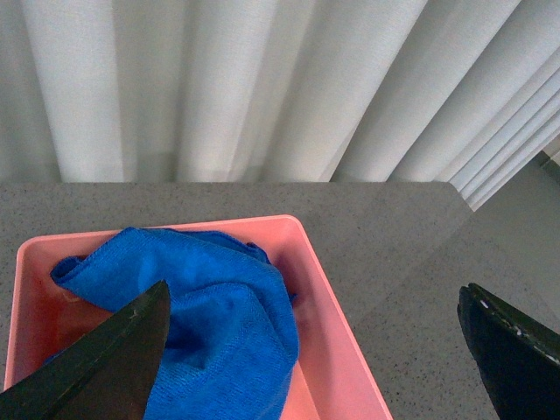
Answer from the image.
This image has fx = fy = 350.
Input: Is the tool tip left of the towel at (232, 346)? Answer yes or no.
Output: no
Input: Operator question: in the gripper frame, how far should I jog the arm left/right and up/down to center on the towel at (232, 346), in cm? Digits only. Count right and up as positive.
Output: [-4.5, -15.2]
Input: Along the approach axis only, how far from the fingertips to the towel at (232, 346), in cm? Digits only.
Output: 10.5
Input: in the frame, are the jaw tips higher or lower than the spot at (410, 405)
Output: higher
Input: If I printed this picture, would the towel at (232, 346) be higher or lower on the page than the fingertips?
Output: lower
